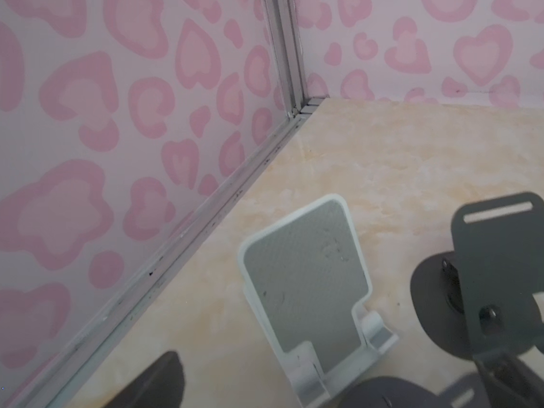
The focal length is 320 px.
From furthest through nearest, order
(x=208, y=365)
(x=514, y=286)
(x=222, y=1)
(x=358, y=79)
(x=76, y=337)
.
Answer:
(x=358, y=79)
(x=222, y=1)
(x=76, y=337)
(x=208, y=365)
(x=514, y=286)

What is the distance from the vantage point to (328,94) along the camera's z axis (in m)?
0.551

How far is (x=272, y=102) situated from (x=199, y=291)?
34.9 centimetres

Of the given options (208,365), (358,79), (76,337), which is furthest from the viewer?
(358,79)

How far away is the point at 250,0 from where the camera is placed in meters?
0.459

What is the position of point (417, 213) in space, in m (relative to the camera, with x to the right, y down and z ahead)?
(0.137, 0.009, 0.282)

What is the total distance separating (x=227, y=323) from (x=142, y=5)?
29.7 cm

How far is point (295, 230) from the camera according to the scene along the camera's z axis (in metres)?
0.170

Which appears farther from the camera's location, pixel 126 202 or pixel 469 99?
pixel 469 99

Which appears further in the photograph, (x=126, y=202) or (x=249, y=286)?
(x=126, y=202)

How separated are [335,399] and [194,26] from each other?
1.273ft

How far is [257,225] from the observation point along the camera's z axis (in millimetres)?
325

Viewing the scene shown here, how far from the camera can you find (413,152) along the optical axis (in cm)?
35.1

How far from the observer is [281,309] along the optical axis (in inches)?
6.89

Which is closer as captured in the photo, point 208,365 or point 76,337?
point 208,365

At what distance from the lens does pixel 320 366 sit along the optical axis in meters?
0.190

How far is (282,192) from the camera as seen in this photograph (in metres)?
0.355

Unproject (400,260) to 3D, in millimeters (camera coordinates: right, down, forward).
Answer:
(105, 44, 250)

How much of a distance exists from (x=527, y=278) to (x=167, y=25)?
15.54 inches

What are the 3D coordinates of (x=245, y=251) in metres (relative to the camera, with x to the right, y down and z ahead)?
(-0.011, 0.021, 0.163)

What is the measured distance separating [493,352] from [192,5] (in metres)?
0.425

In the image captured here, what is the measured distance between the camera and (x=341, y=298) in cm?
18.6

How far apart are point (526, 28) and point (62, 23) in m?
0.494
